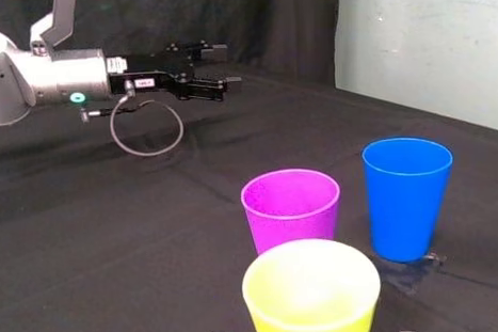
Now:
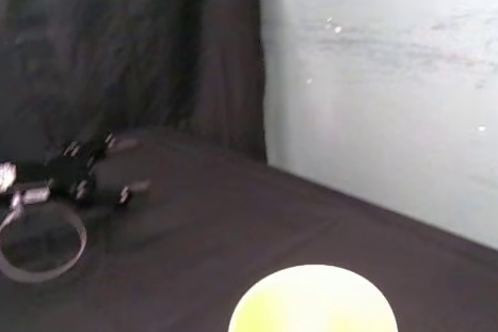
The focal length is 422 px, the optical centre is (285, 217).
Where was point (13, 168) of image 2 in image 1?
[124, 60]
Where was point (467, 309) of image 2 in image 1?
out of view
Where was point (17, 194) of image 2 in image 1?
[129, 80]
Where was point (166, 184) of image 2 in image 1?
[246, 103]
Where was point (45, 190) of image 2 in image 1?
[151, 79]
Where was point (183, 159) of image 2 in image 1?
[259, 86]
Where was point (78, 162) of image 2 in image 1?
[179, 58]
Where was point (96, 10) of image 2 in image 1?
out of view
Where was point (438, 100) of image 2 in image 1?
out of view
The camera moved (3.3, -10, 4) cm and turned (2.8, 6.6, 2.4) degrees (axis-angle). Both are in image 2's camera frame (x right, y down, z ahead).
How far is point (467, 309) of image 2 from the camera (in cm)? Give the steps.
In image 1: out of view, so can't triangulate
Depth by eye ≈ 38.9 cm
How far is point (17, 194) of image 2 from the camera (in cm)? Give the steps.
In image 1: (129, 80)
Lens distortion: small
Without the rotation = (129, 80) rotated by (-2.8, -6.6, -2.4) degrees = (68, 104)
Parallax in y = 104 − 194 = -90 px
Pixels from centre = 104 − 217 = -113 px
Depth = (focal length × move down − pixels from centre × move ahead) ÷ parallax = (422 × (-10) − (-113) × 4) ÷ (-90) = (-4220 − (-452)) ÷ (-90) = -3768 ÷ (-90) = 41.9 cm
